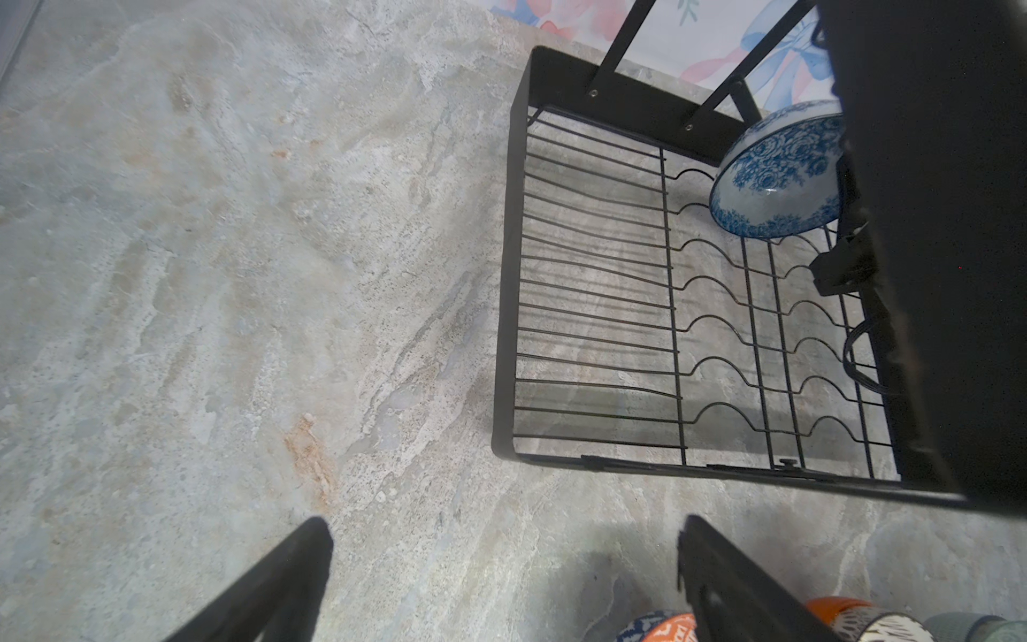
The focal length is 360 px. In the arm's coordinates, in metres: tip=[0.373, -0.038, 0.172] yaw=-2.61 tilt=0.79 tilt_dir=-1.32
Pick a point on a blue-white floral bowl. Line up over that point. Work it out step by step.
Blue-white floral bowl: pixel (775, 185)
Spot straight below the gripper: (435, 479)
Error right in the picture ≈ 0.272 m
Error up in the picture ≈ 0.220 m
Picture right, in the arm's axes = (cos(yaw), sin(yaw)) = (cos(-2.61), sin(-2.61)) = (-0.862, -0.507)
Picture up, in the arm's axes = (-sin(yaw), cos(yaw)) = (0.507, -0.862)
Move = error right · picture right + error up · picture up = 0.272 · (-0.862, -0.507) + 0.220 · (0.507, -0.862) = (-0.123, -0.328) m
New position = tip + move = (0.373, -0.038) + (-0.123, -0.328) = (0.250, -0.366) m
Distance to move = √((-0.123)² + (-0.328)²) = 0.350 m
Already lined up (within 0.02 m)? 0.350 ≥ 0.02, so no
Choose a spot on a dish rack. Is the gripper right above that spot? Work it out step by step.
Dish rack: pixel (668, 349)
Spot straight below the gripper: (435, 479)
Error right in the picture ≈ 0.202 m
Error up in the picture ≈ 0.096 m
Picture right, in the arm's axes = (cos(yaw), sin(yaw)) = (cos(-2.61), sin(-2.61)) = (-0.862, -0.507)
Picture up, in the arm's axes = (-sin(yaw), cos(yaw)) = (0.507, -0.862)
Move = error right · picture right + error up · picture up = 0.202 · (-0.862, -0.507) + 0.096 · (0.507, -0.862) = (-0.125, -0.185) m
New position = tip + move = (0.373, -0.038) + (-0.125, -0.185) = (0.248, -0.223) m
Distance to move = √((-0.125)² + (-0.185)²) = 0.223 m
Lined up (within 0.02 m)? 0.223 ≥ 0.02, so no
